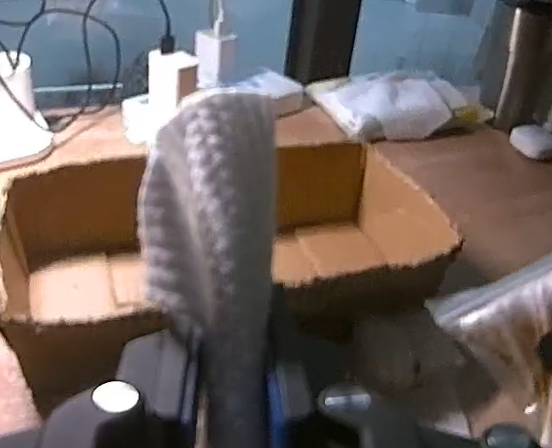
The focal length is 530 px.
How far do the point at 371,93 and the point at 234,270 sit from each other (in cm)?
48.9

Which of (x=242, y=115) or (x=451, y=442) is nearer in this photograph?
(x=451, y=442)

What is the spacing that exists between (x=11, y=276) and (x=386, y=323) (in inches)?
8.57

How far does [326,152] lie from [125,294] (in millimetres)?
175

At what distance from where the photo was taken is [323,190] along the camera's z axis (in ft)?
1.30

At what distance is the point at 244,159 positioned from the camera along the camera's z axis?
0.11 m

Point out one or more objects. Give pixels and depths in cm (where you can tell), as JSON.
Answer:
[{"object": "cardboard box", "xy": [402, 250]}, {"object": "white waffle cloth", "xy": [210, 207], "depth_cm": 10.4}]

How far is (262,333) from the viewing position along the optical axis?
0.10 meters

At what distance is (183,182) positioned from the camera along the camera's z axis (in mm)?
108

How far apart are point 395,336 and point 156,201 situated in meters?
0.22

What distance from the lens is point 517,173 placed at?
515 millimetres

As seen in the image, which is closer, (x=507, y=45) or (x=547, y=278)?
(x=547, y=278)

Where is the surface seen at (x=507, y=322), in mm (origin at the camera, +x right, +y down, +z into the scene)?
(86, 38, 180)

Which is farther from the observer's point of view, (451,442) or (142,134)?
(142,134)

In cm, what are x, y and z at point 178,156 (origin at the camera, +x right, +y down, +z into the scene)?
(-2.1, -1.4, 11.0)

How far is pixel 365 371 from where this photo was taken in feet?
0.94

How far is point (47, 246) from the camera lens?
1.094ft

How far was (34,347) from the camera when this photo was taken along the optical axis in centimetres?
22.7
